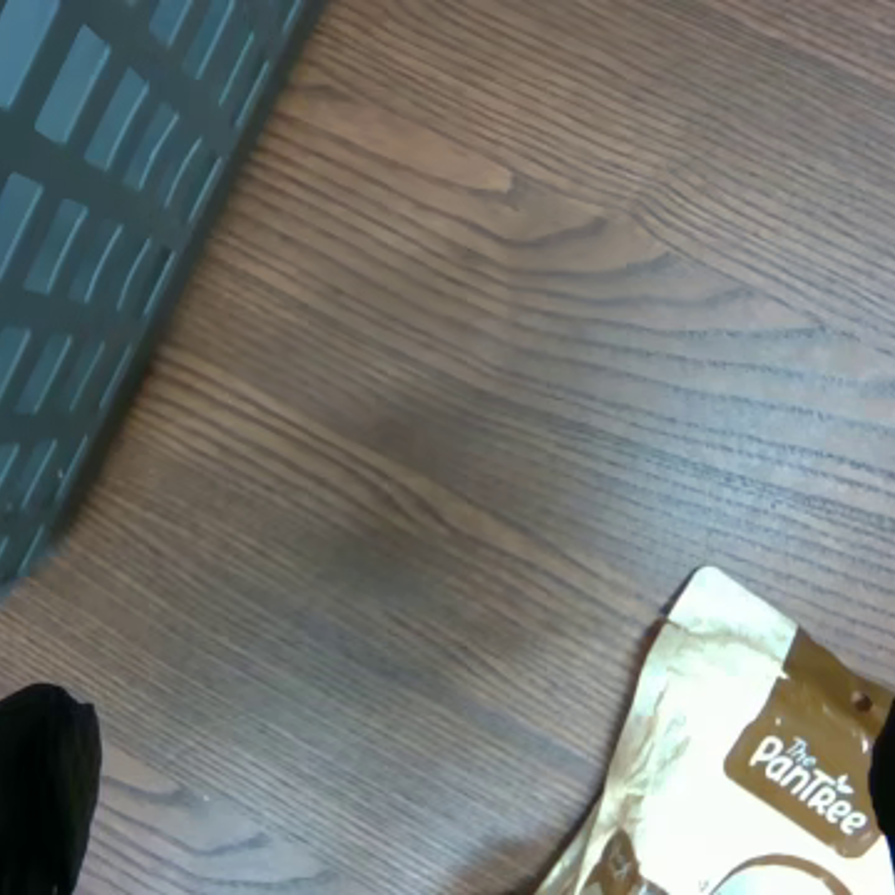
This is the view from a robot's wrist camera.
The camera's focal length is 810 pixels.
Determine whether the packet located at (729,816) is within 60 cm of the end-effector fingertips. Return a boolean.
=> True
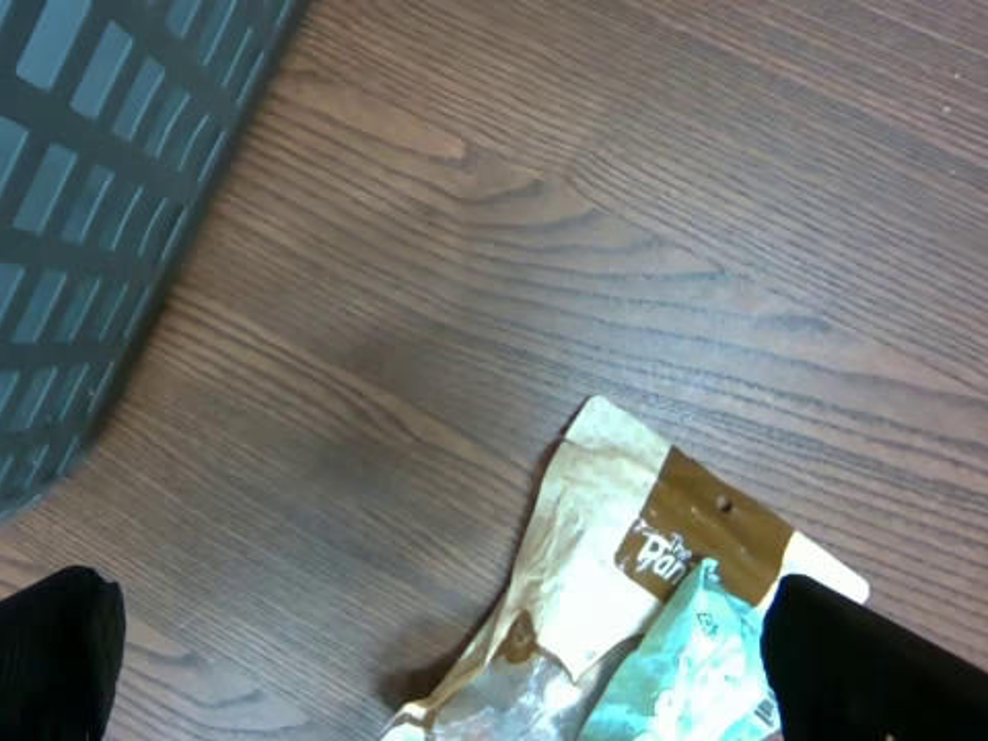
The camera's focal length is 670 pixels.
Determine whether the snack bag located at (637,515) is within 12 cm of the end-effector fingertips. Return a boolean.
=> False
